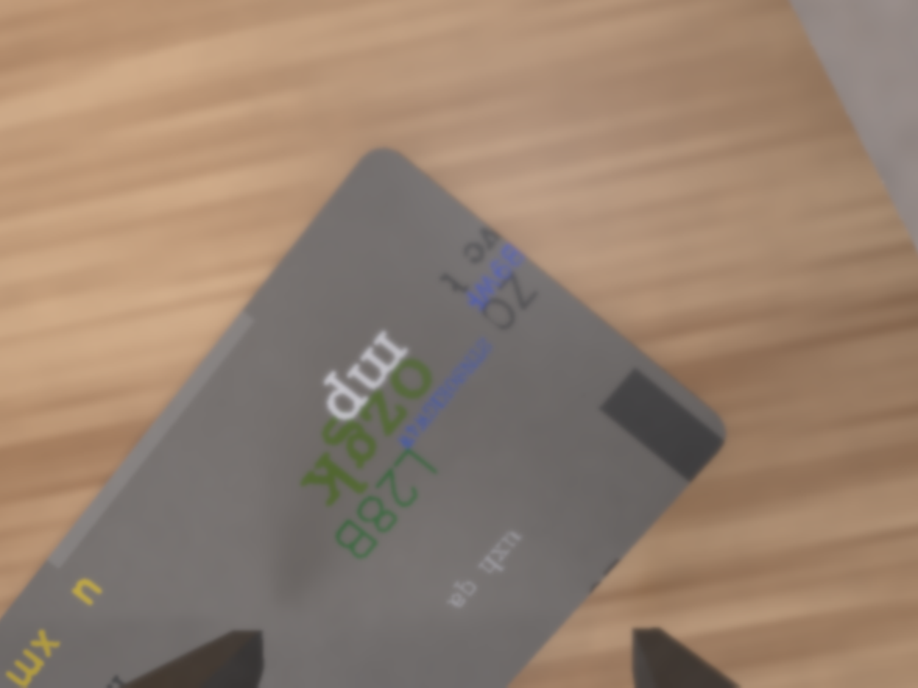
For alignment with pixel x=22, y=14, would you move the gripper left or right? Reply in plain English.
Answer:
To bring the tool in line with pixel x=22, y=14, nudge it left.
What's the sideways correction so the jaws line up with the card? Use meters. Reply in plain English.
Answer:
Measured left/right from the fingertips, the card sits 0.009 m left.
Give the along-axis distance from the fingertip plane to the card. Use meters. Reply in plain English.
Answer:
The fingertips would draw level with the card after a forward move of 0.005 m.
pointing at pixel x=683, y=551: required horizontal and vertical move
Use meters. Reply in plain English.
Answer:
For a straight-on approach to pixel x=683, y=551, shift the end effector 0.028 m right and 0.009 m up.
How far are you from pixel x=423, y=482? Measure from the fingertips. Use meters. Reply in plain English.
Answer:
Pixel x=423, y=482 is located 0.019 m from the end effector's fingertips.
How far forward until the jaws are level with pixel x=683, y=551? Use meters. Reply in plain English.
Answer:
Measured along the approach axis, the fingertips are short of pixel x=683, y=551 by 0.005 m.
